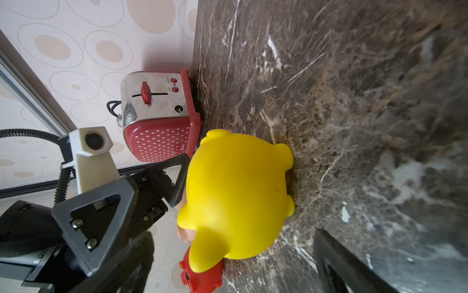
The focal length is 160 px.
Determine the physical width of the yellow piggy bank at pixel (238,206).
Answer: Around 3.5 inches.
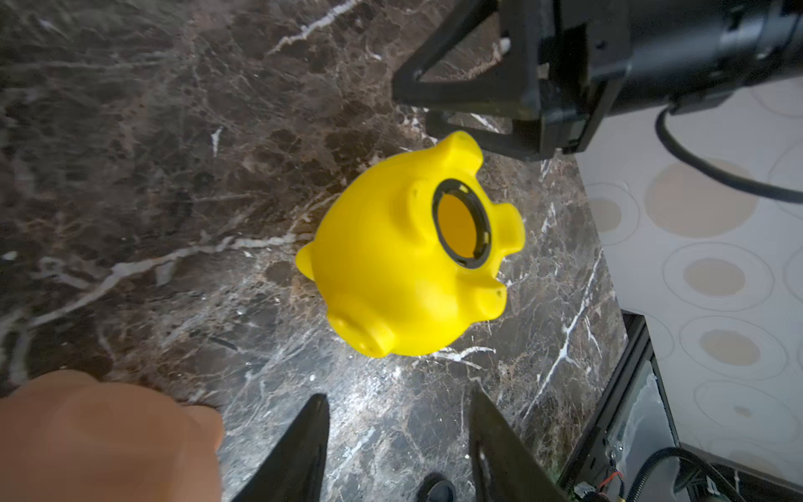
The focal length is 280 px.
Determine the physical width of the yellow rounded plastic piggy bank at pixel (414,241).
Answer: Around 4.2 inches.
